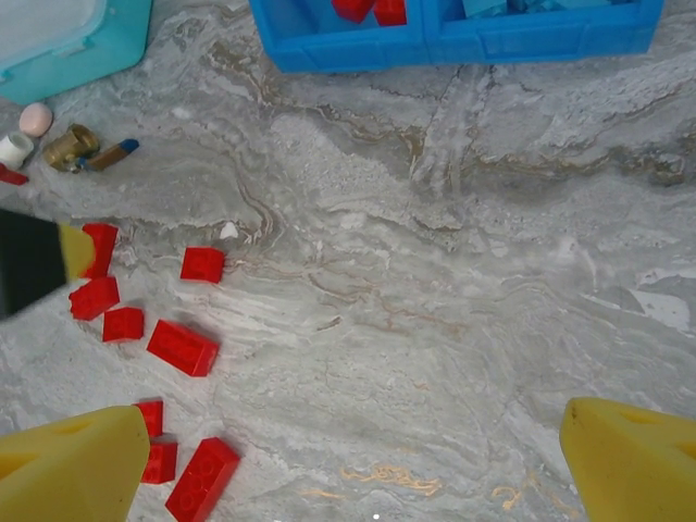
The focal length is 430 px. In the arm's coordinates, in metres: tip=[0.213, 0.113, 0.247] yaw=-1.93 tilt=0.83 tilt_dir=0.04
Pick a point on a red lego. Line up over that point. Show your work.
Red lego: pixel (211, 468)
Where the gripper would land: (482, 403)
Offset right in the image ≈ -0.214 m
Offset up in the image ≈ -0.047 m
Image right, in the arm's axes = (cos(yaw), sin(yaw)) = (cos(-1.93), sin(-1.93)) = (-0.352, -0.936)
Image up, in the arm's axes = (-sin(yaw), cos(yaw)) = (0.936, -0.352)
Move = offset right × image right + offset up × image up = -0.214 × (-0.352, -0.936) + (-0.047) × (0.936, -0.352) = (0.031, 0.217) m
Target = tip + move = (0.213, 0.113) + (0.031, 0.217) = (0.244, 0.330) m
Distance to move = √(0.031² + 0.217²) = 0.219 m
Already lined up (within 0.02 m)? 0.219 ≥ 0.02, so no
